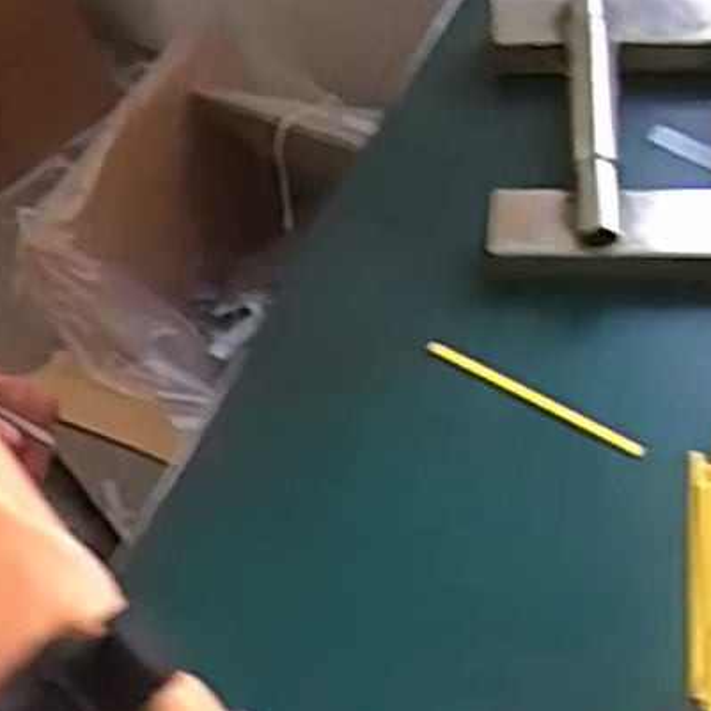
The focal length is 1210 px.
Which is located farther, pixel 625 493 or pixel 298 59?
pixel 298 59

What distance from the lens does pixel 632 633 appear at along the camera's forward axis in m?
0.478

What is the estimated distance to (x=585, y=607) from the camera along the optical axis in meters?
0.481

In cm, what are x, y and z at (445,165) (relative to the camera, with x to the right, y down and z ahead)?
(4.5, -9.4, 59.9)

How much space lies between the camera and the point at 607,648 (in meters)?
0.472

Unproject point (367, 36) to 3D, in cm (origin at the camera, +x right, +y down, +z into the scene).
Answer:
(1.7, -41.7, 158.1)

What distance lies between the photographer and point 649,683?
0.469 m

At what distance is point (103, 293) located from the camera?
1.051 m

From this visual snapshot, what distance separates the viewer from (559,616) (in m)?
0.477

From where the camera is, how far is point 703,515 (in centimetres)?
50.8

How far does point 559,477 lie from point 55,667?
283 mm

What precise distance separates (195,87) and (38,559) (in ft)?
2.878

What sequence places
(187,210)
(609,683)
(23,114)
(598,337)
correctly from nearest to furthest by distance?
1. (609,683)
2. (598,337)
3. (187,210)
4. (23,114)

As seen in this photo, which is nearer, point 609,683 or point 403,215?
point 609,683

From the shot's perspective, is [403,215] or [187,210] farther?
[187,210]

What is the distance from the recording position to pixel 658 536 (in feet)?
1.663

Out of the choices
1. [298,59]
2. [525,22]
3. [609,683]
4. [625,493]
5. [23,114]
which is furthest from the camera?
[298,59]

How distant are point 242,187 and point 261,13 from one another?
1.698 ft

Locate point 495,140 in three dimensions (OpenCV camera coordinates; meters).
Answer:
(0.070, -0.108, 0.603)

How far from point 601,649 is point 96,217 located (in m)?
0.779

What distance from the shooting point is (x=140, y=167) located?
1124 mm

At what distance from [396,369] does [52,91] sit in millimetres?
1023

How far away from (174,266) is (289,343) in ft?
2.061
